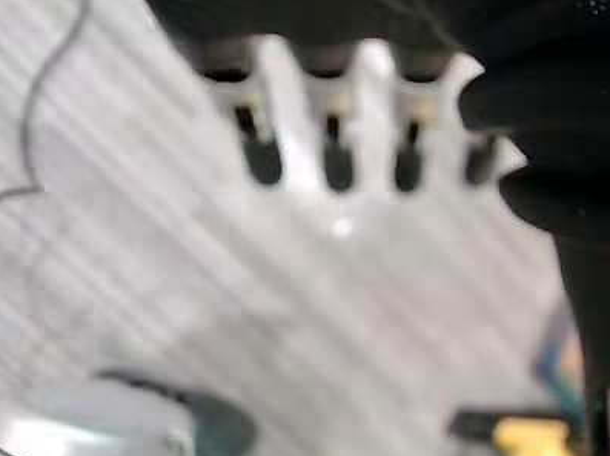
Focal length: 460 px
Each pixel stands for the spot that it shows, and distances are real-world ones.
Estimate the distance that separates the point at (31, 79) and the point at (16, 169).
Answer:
107 mm.
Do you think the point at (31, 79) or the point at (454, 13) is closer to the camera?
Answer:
The point at (454, 13).
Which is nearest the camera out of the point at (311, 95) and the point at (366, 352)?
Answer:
The point at (311, 95).
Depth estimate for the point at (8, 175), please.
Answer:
537 mm.
